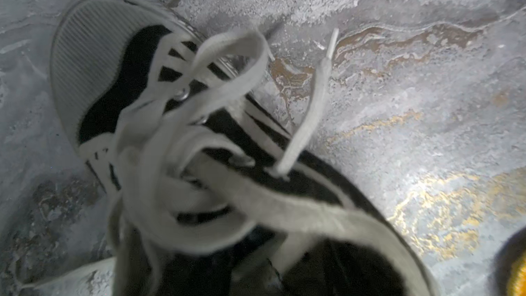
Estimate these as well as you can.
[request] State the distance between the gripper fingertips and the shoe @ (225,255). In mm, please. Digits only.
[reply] 22
